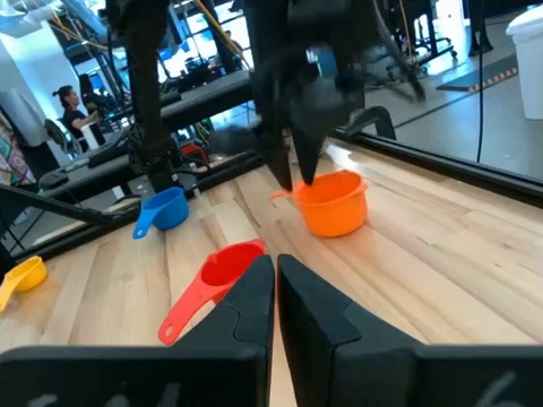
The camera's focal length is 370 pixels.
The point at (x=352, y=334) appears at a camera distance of 6 cm.
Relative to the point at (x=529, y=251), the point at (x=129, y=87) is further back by 25 cm.
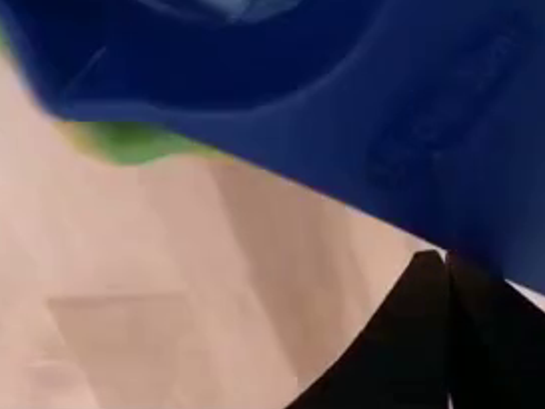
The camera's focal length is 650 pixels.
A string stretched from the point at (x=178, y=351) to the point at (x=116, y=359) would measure 2 cm.
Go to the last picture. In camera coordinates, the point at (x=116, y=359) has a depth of 22 cm.
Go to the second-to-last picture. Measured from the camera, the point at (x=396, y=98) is 408 cm away.
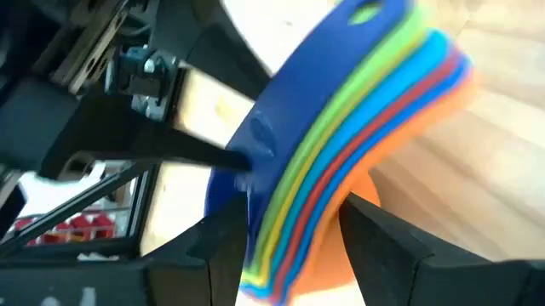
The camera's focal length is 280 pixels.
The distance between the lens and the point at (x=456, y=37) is 12 cm.
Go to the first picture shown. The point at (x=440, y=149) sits 261 cm from the camera.
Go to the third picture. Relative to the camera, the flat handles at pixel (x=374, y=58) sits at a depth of 8 cm.
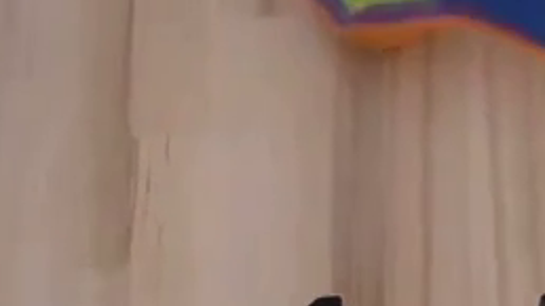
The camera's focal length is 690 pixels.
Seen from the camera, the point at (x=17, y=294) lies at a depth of 39 cm.
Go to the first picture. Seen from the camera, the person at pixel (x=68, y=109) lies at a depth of 415 cm.
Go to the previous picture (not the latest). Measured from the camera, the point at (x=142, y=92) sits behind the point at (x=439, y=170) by 29 cm.
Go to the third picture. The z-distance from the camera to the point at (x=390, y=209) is 14 cm.
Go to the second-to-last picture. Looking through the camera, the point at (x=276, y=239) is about 10 cm away.
